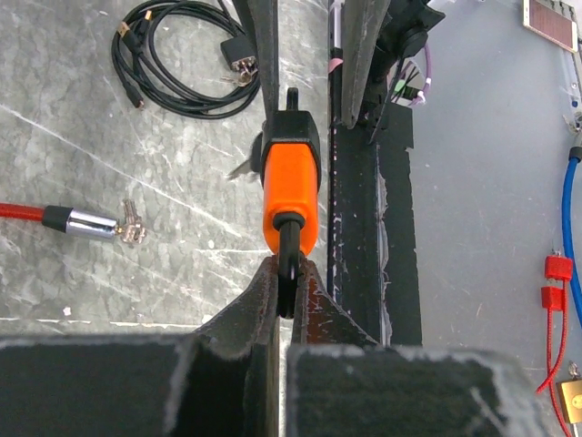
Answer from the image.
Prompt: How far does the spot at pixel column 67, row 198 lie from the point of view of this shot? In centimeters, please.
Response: 38.6 cm

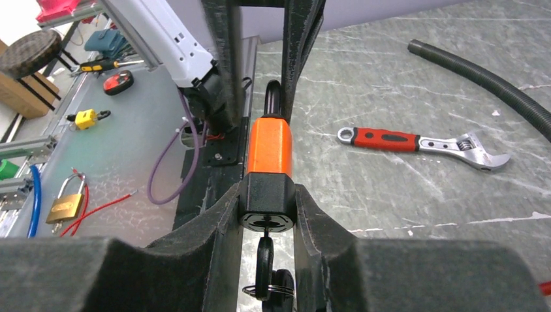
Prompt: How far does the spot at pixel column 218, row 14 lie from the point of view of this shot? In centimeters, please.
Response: 12.8 cm

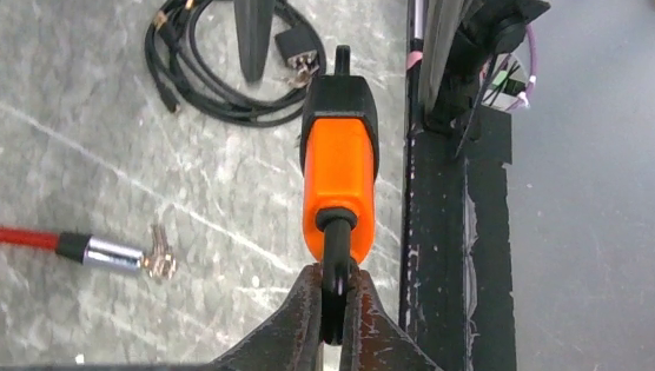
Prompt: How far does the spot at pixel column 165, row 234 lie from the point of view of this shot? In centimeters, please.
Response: 43.1 cm

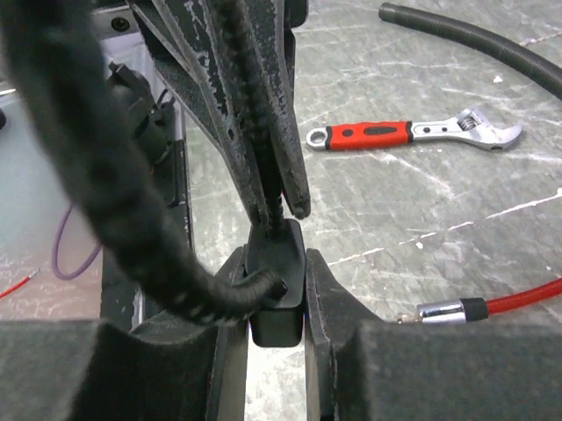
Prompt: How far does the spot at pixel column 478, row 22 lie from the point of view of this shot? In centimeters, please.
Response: 54.0 cm

